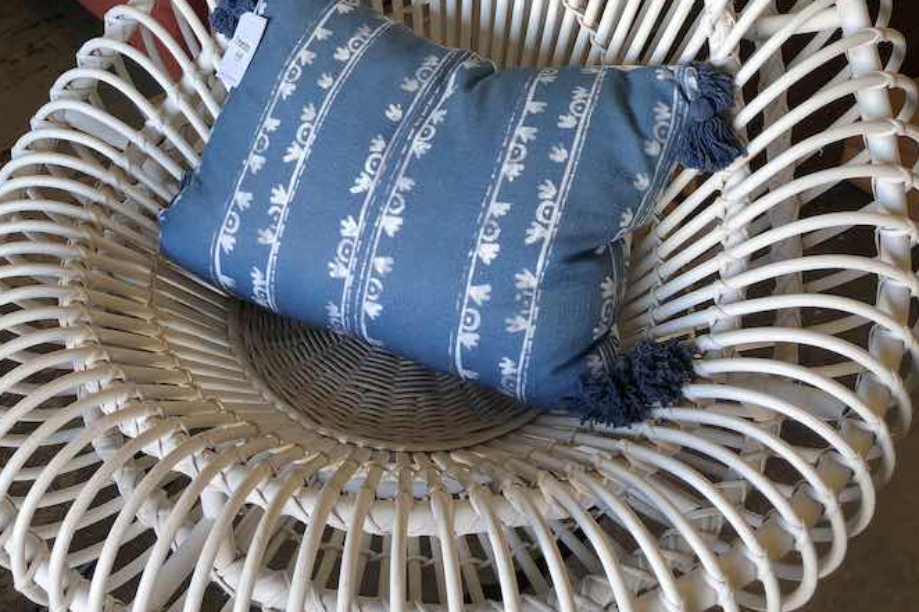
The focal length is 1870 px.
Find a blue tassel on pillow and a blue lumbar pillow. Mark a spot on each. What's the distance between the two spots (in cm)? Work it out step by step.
Blue tassel on pillow: pixel (636, 383), depth ≈ 154.7 cm
Blue lumbar pillow: pixel (440, 194), depth ≈ 159.6 cm
Difference across the image ≈ 22.3 cm
Depth difference = 159.6 - 154.7 = 4.9 cm
Distance = √(difference across the image² + depth difference²) = √(22.3² + 4.9²) = 22.8 cm
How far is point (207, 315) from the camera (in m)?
1.714
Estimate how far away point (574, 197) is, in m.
1.580
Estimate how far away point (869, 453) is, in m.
1.484
